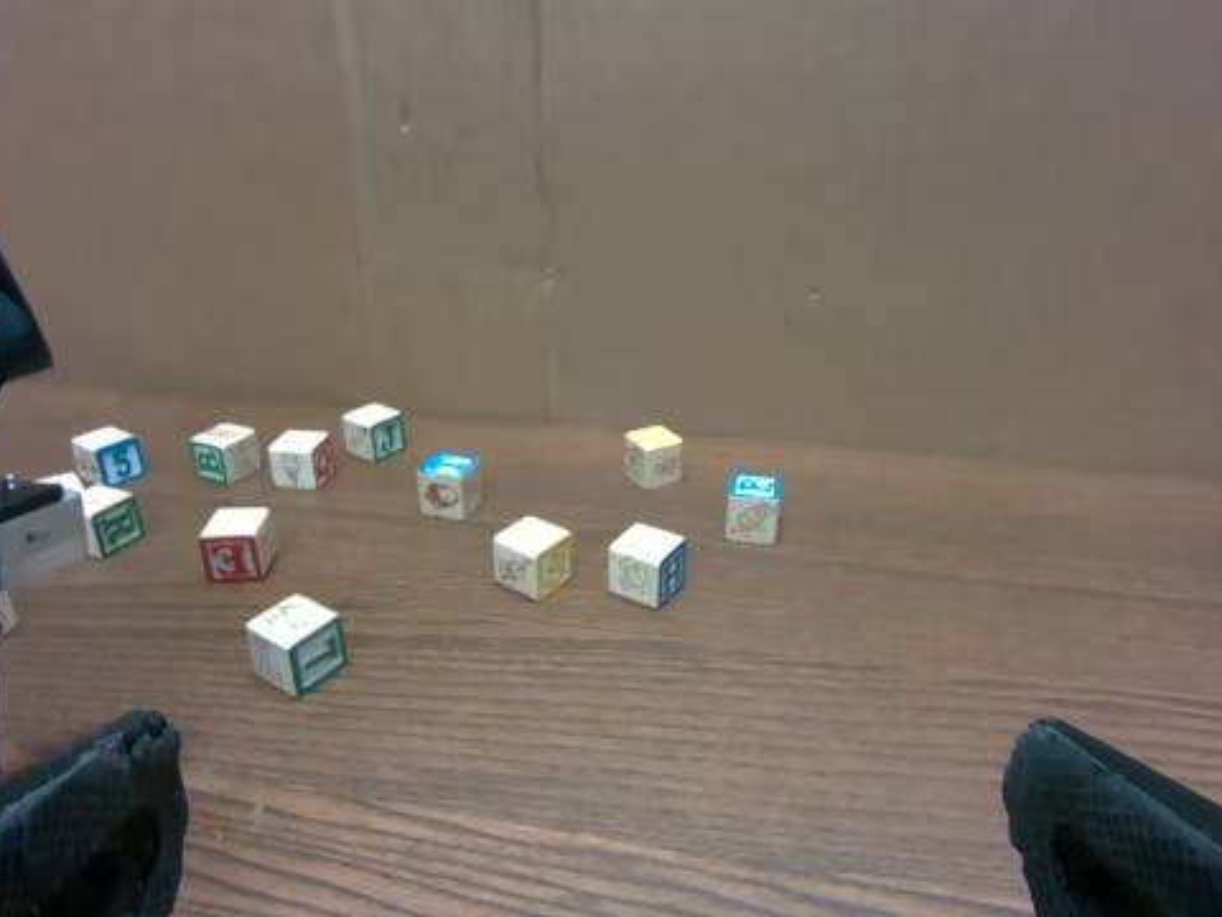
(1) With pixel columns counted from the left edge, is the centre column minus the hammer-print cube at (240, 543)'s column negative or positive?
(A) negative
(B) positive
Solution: B
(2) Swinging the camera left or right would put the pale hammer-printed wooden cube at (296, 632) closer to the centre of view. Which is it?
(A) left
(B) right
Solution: A
